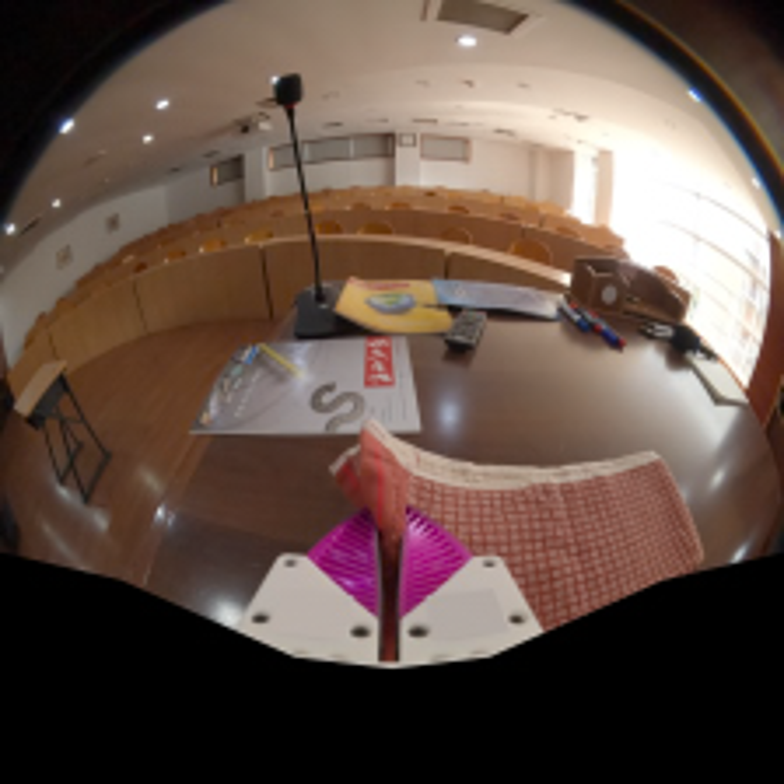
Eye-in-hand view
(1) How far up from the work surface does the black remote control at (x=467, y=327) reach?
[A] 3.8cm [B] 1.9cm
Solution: B
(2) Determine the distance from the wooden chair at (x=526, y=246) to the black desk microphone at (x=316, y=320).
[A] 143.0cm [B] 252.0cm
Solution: B
